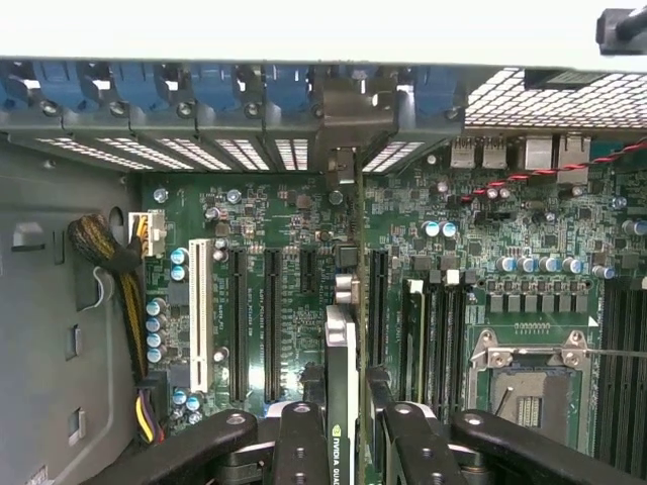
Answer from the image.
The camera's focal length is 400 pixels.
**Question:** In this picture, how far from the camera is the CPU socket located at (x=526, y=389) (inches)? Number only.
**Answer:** 9.6

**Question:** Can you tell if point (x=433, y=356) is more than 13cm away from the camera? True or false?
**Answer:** True.

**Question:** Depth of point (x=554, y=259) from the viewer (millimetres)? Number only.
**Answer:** 234

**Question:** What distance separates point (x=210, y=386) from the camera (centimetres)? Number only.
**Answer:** 23.6

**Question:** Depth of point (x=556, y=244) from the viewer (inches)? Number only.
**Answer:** 9.4

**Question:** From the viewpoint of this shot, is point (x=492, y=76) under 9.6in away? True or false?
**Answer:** True.

